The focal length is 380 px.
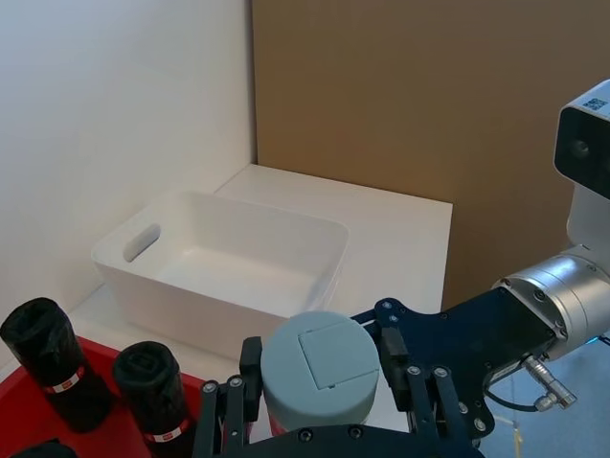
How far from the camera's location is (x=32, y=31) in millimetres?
402

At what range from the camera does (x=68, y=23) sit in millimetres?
437

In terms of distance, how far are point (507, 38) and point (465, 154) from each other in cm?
21.4

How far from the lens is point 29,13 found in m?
0.396

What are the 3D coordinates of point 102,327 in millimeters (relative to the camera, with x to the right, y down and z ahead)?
(-276, 134, 516)

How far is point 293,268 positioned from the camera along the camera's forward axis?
1.981 feet

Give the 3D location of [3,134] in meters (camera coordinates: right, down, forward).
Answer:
(-0.322, -0.101, 0.399)

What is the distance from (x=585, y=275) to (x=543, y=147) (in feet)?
1.859

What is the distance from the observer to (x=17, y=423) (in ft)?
1.245

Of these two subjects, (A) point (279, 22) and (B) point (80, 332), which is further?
(A) point (279, 22)

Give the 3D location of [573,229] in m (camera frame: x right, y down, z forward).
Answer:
(0.162, 0.000, 0.225)

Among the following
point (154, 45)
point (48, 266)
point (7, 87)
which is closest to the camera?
point (7, 87)

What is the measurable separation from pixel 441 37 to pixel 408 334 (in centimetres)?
63.5

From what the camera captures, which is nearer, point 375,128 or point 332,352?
point 332,352

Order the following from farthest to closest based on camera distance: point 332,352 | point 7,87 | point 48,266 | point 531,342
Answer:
point 48,266 → point 7,87 → point 531,342 → point 332,352

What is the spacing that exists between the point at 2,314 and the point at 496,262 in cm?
88.4

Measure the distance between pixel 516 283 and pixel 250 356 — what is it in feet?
0.581

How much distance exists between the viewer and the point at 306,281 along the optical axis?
59.3 centimetres

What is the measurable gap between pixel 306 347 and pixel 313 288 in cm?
41.3

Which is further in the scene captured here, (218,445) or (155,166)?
(155,166)

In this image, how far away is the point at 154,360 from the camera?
0.950ft

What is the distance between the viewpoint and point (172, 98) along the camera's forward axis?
635mm

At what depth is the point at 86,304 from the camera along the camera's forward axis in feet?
1.804
